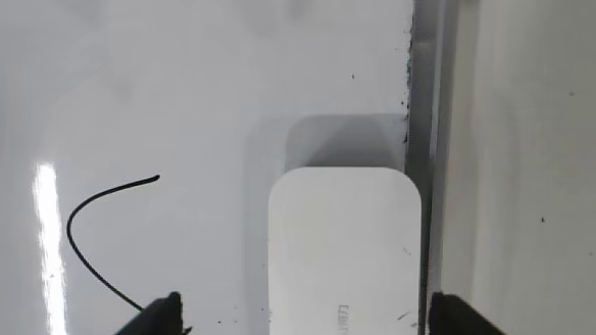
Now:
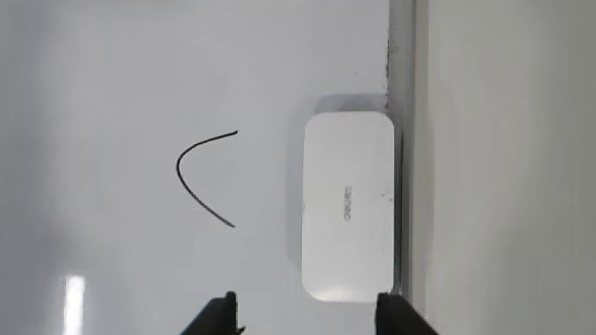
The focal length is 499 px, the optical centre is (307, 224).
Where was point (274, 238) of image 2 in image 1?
out of view
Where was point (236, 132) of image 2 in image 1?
[157, 177]
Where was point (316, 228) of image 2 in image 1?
out of view
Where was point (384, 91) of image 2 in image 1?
[403, 110]
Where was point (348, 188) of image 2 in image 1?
[343, 300]
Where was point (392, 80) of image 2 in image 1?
[415, 91]
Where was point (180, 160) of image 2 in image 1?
[71, 220]
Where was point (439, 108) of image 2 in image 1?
[492, 138]
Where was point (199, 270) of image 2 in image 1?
out of view
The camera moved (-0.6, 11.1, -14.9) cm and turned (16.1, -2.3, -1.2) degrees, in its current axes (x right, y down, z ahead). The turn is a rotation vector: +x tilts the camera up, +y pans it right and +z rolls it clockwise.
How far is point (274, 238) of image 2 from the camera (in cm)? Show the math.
Match in image 1: out of view, so can't triangulate
Estimated depth ≈ 37.1 cm
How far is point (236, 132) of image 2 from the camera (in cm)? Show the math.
Match in image 1: (157, 177)
Lens distortion: small
Without the rotation = (157, 177) rotated by (-16.1, 2.3, 1.2) degrees = (177, 315)
Shift in y = 315 - 132 = 183 px
Pixels from centre = 315 - 224 = 91 px
Depth = (focal length · move down - pixels from centre · move ahead) / shift = (499 · 11.1 - 91 · (-14.9)) / 183 = (5538.9 - (-1355.9)) / 183 = 6894.8 / 183 = 37.7 cm
